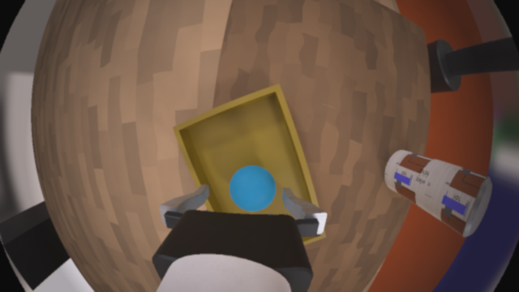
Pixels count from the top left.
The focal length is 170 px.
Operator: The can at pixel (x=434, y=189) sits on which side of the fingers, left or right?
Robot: right
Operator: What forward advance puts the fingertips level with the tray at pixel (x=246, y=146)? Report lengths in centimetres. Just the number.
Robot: 4
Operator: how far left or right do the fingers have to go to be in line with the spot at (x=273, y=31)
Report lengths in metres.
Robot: right 0.03
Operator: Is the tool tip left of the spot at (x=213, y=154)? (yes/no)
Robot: No
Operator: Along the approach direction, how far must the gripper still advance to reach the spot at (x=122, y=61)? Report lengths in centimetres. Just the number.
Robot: 5
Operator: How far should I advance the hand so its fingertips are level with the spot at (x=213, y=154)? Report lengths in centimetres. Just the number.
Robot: 4
